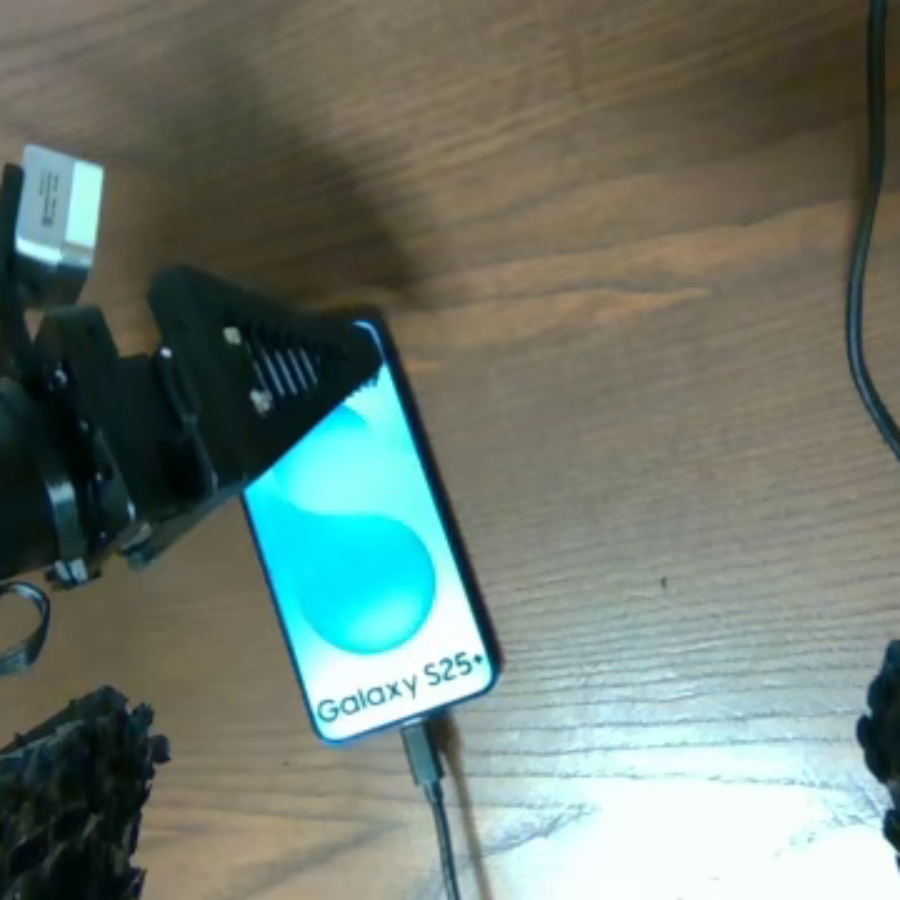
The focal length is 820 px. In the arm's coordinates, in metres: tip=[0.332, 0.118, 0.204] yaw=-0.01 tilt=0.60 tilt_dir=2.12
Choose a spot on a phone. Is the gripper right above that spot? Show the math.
Phone: pixel (351, 521)
Where the gripper would land: (678, 583)
Error right in the picture: about -0.129 m
Error up in the picture: about 0.022 m
Picture right, in the arm's axes = (cos(yaw), sin(yaw)) = (cos(-0.01), sin(-0.01)) = (1.000, -0.010)
Picture up, in the arm's axes = (-sin(yaw), cos(yaw)) = (0.010, 1.000)
Move = error right * picture right + error up * picture up = -0.129 * (1.000, -0.010) + 0.022 * (0.010, 1.000) = (-0.129, 0.023) m
Goal = tip + move = (0.332, 0.118) + (-0.129, 0.023) = (0.203, 0.141) m
Length of the move = sqrt((-0.129)^2 + 0.023^2) = 0.131 m
Lined up (within 0.02 m)? 0.131 >= 0.02, so no
